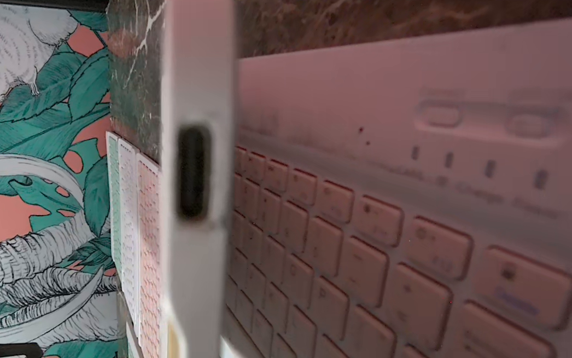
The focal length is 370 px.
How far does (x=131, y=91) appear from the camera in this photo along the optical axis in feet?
1.482

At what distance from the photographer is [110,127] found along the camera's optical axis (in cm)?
70.1

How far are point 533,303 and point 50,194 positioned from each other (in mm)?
771

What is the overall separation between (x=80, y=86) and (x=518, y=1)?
29.04 inches

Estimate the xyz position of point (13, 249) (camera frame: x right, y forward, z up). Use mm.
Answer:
(-547, 625, -132)

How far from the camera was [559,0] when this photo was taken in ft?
0.281

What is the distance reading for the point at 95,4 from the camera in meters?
0.643

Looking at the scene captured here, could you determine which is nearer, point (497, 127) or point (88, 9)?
point (497, 127)

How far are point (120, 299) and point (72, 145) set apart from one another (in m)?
0.303

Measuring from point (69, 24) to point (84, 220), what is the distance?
0.365m

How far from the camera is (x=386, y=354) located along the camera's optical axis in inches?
4.26

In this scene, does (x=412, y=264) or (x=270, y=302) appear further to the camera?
(x=270, y=302)

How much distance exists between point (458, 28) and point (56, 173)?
2.444 feet

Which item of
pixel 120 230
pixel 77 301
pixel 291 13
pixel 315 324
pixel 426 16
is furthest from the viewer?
pixel 77 301

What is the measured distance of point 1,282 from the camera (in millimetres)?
620

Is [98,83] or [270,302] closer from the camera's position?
[270,302]

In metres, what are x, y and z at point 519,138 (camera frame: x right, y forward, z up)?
(0.041, 0.084, 0.007)

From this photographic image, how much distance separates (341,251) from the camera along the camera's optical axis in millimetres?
123

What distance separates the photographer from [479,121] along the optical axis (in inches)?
3.54

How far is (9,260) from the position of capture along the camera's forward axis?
2.046 feet

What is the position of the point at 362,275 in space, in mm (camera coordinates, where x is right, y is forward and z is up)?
(20, 116, -26)

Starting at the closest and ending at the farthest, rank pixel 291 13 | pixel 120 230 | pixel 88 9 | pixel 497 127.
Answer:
pixel 497 127 < pixel 291 13 < pixel 120 230 < pixel 88 9

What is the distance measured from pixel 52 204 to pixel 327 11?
0.719 m
